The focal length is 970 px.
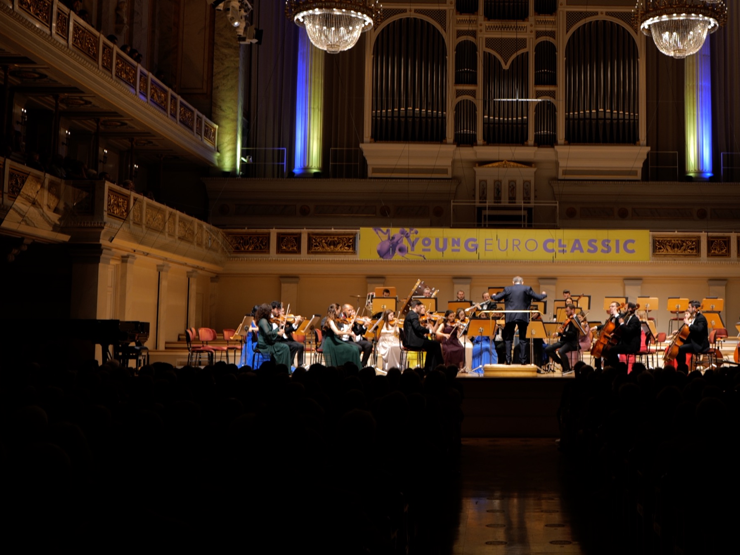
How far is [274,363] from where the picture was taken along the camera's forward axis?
10122mm

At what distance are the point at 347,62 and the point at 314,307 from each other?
637 centimetres

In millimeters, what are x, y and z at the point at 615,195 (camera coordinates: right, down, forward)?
(5994, -1990, 23285)

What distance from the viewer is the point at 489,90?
78.5ft

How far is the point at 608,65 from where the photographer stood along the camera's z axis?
2342 centimetres

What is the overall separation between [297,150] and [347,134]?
51.0 inches

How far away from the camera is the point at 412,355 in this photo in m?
17.8

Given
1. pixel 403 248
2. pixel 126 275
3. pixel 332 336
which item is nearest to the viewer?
pixel 332 336

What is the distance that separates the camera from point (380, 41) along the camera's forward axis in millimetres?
24192

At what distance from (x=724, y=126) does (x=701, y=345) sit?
1184 centimetres

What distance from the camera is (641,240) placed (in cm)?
2084

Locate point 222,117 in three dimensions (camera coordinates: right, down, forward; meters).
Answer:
(-3.53, -3.91, 24.41)

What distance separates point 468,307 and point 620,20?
10704 mm

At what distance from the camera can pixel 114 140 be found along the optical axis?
2199 cm

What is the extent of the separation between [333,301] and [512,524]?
16712 millimetres

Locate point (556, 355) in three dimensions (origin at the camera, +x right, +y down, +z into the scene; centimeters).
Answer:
(301, 127, 1563)

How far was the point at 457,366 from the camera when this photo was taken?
44.2 feet

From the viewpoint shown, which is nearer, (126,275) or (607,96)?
(126,275)

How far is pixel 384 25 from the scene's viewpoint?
24.3 m

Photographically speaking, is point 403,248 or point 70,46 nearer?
point 70,46

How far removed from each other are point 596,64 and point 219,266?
10.2 metres

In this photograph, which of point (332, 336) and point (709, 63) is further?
point (709, 63)

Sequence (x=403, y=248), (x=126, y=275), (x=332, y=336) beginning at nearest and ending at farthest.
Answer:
(x=332, y=336) → (x=126, y=275) → (x=403, y=248)
